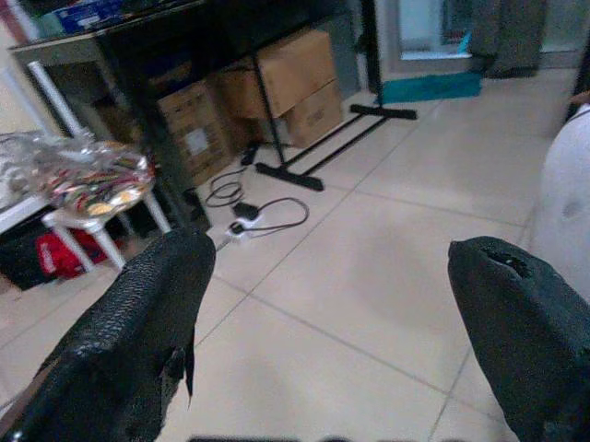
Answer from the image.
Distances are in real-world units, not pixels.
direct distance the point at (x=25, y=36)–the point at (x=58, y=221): 67.2 cm.
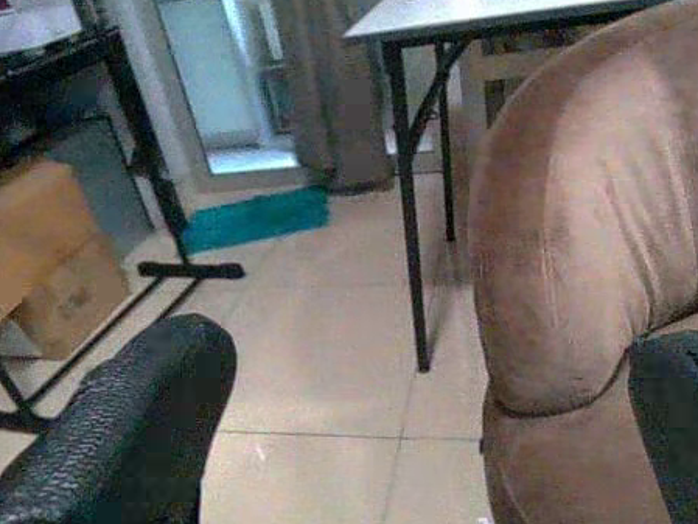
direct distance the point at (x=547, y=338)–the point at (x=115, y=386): 58.5 cm.
